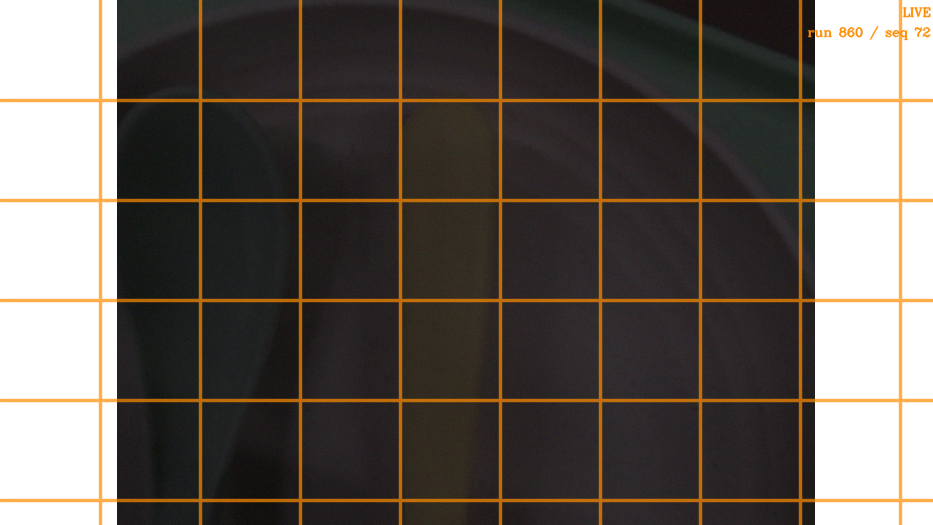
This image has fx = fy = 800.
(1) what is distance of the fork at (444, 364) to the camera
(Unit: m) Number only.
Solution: 0.149
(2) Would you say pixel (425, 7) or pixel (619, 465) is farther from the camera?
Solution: pixel (619, 465)
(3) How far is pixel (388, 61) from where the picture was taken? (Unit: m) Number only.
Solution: 0.168
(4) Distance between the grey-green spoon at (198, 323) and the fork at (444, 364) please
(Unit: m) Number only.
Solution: 0.055
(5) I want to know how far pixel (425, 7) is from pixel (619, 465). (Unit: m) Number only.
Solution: 0.105
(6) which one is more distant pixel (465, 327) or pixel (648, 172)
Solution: pixel (648, 172)
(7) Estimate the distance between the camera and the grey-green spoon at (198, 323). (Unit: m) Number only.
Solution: 0.167
